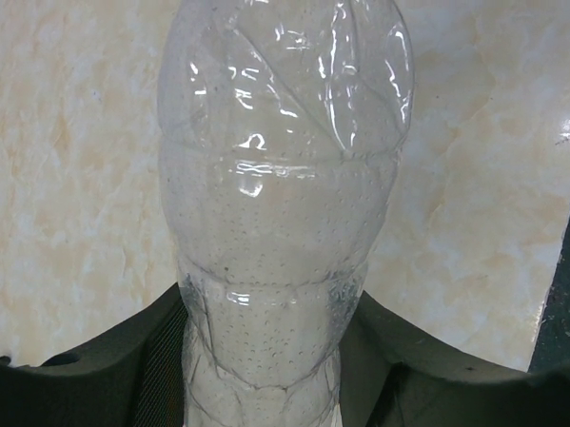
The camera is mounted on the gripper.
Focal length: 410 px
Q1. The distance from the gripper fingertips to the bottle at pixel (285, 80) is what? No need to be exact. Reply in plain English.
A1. Straight-line range from the fingertips to the bottle at pixel (285, 80): 8 centimetres.

